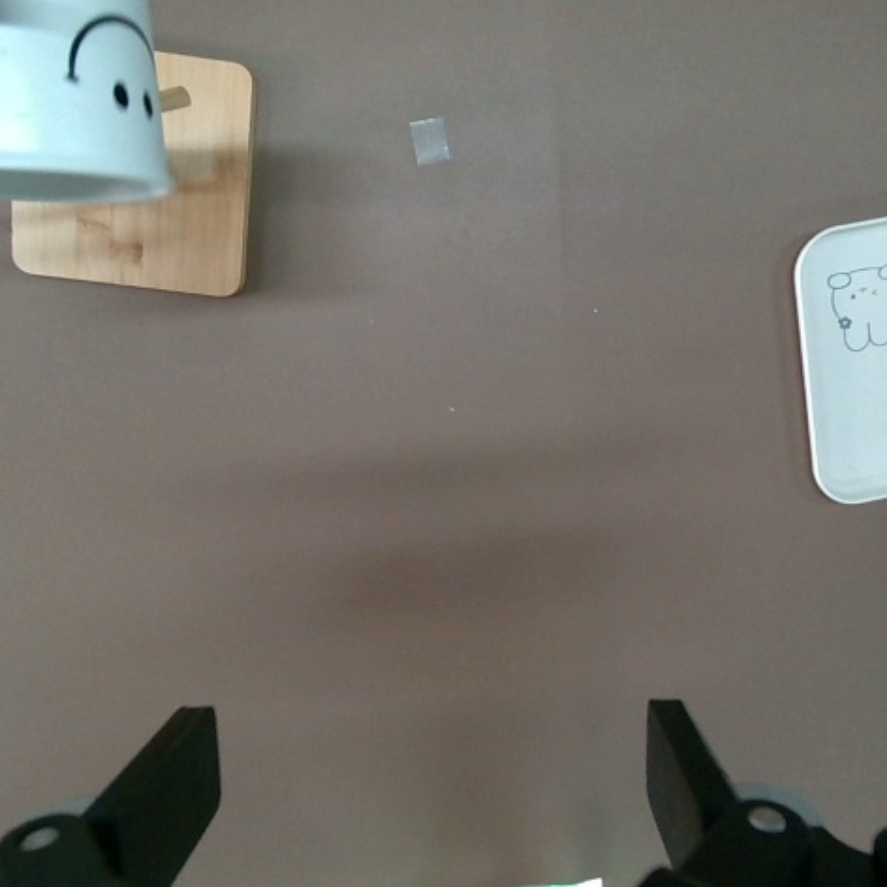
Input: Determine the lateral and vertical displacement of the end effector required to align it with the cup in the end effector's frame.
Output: Left: 5.8 inches; up: 6.9 inches
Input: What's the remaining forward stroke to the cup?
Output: Around 3.9 inches
